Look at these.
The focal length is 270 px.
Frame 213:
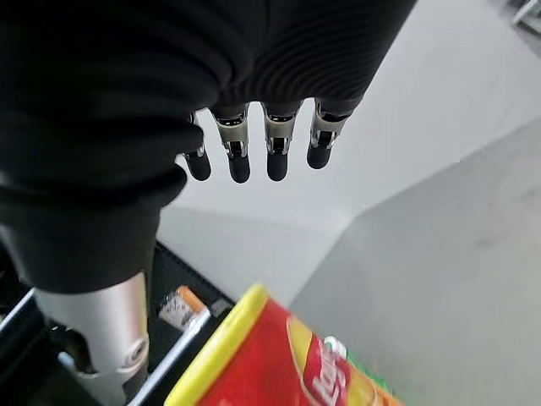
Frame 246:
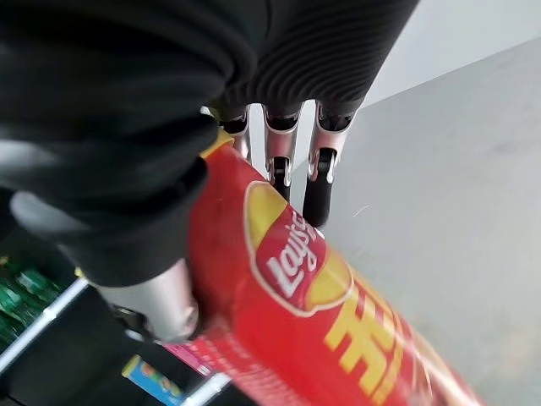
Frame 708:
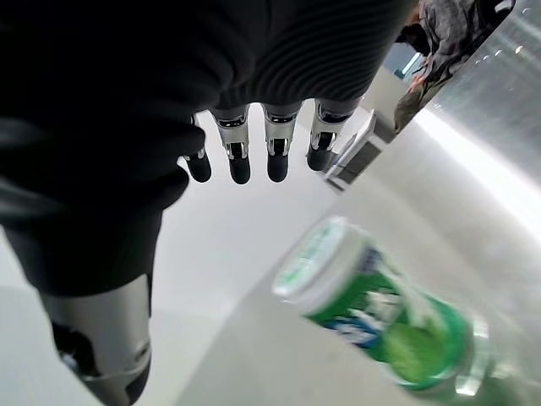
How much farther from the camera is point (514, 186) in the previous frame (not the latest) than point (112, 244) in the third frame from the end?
218 mm

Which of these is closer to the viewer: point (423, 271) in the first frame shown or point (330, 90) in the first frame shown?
point (330, 90) in the first frame shown

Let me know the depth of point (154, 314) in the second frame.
69 mm

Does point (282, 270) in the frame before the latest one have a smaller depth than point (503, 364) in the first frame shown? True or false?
true

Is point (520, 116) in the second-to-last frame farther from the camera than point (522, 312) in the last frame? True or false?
true

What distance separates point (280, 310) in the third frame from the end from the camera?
119 mm

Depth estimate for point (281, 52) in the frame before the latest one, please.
68 mm

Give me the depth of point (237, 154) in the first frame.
166 mm

